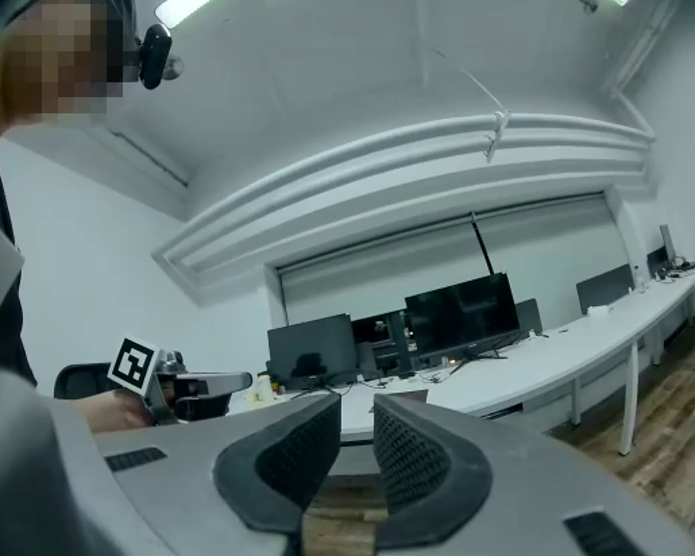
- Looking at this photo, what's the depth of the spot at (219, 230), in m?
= 1.44
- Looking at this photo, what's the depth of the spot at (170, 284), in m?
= 1.55
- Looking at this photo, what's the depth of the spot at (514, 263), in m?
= 1.37
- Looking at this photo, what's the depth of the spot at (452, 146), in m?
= 1.10
